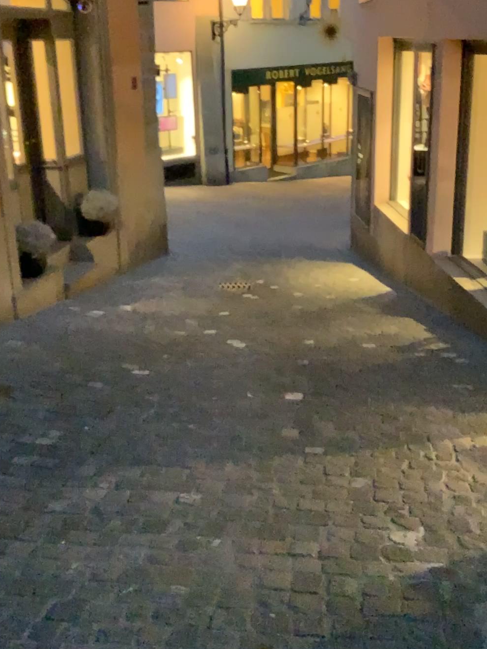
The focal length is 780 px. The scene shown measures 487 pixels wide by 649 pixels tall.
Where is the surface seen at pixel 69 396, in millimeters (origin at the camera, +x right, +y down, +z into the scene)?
(-950, 396, 4296)

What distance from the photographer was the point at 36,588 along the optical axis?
2481 millimetres

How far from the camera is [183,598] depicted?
2.41 meters

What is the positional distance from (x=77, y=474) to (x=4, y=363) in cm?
181

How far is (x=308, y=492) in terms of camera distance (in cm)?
312

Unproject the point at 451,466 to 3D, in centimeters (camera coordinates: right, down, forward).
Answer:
(86, 59, 332)

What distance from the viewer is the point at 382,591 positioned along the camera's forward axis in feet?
7.96

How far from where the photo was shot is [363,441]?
3644 mm

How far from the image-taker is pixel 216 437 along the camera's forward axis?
3.73 metres

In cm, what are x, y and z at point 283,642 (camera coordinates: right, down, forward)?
(11, 86, 218)

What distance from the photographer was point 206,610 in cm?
234

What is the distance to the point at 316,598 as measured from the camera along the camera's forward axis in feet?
7.85

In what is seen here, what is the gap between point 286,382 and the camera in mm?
4545
